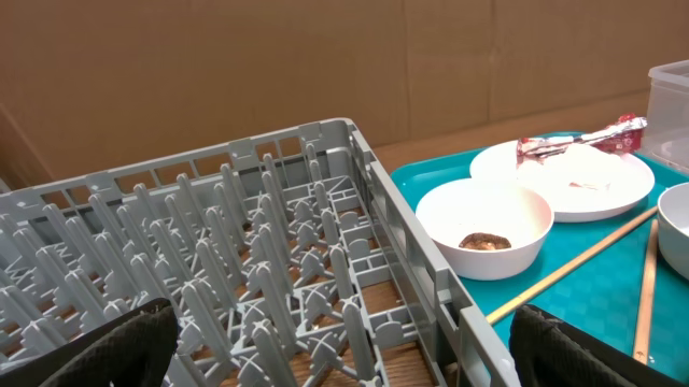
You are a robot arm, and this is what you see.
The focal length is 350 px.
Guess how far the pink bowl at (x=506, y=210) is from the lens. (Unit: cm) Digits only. 35.9
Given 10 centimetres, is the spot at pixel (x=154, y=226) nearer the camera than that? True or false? False
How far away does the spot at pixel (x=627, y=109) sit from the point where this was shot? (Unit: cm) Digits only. 58.1
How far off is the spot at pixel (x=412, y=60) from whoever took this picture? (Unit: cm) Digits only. 55.9
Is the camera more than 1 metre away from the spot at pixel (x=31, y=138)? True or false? False
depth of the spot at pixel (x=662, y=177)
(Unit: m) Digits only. 0.390
